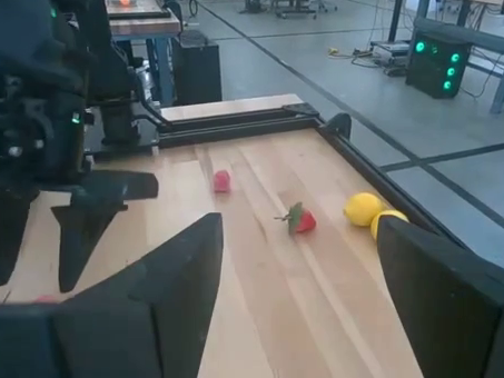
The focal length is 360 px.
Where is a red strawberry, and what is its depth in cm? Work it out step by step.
Pixel: (300, 220)
Edges: (288, 230), (310, 211)
Apparent size = sqrt((310 - 288)**2 + (230 - 211)**2) = 29 px
Real size ~ 3.7 cm
Distance from the camera = focal length * real size / apparent size = 360 * 3.7 / 29 = 45.9 cm
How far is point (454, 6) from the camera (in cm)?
358.9
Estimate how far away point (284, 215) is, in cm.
49.6
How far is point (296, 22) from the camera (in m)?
5.291
